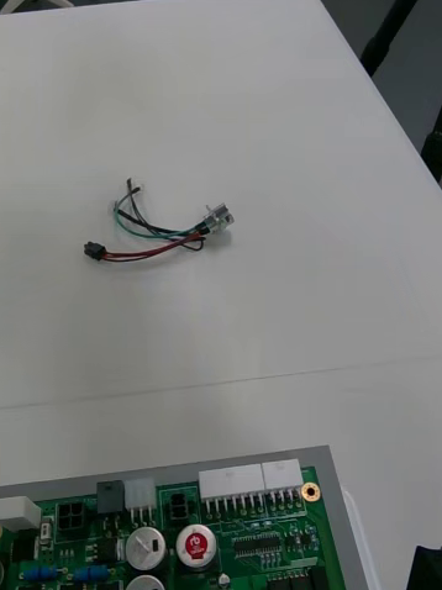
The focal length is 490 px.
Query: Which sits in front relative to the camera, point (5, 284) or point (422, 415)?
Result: Point (422, 415)
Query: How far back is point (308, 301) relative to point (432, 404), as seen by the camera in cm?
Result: 7.4 centimeters
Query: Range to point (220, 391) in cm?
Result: 43.3 centimeters
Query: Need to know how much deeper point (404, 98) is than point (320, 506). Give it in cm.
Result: 190.8 centimeters
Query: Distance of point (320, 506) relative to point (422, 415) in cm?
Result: 22.3 centimeters
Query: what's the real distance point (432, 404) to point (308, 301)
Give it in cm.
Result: 15.0 centimeters
